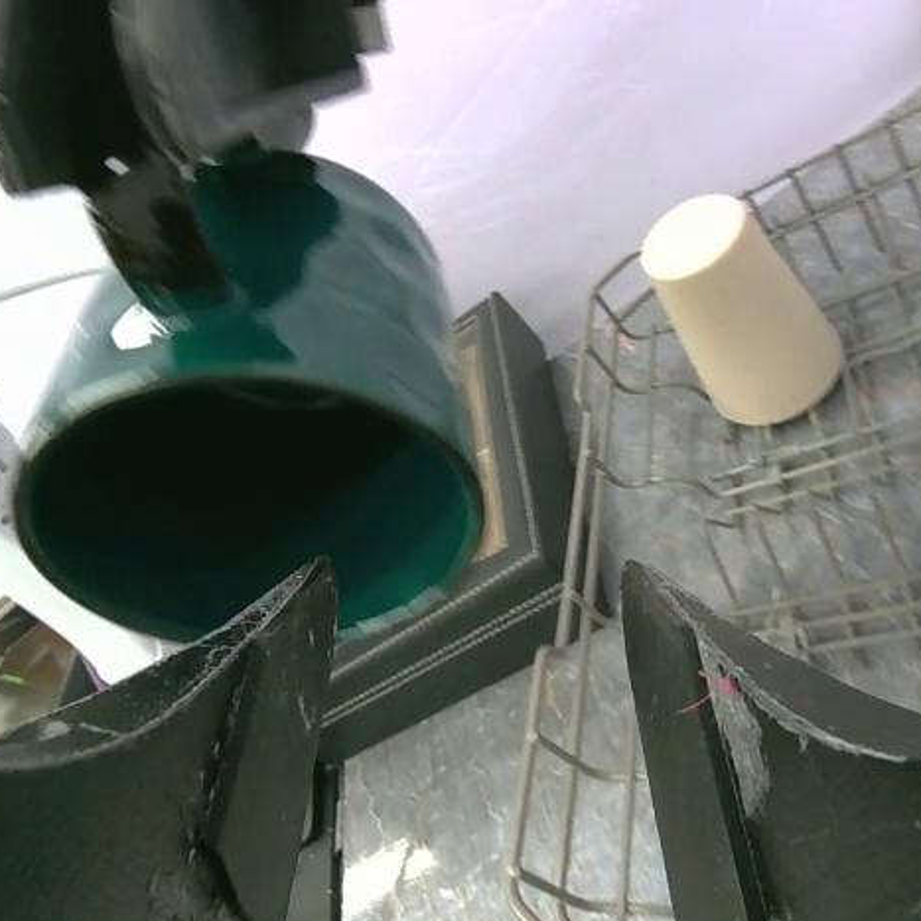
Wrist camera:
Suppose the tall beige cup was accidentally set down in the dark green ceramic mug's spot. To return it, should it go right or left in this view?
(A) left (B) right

(B)

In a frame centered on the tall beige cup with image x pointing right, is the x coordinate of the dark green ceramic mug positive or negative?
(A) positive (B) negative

(B)

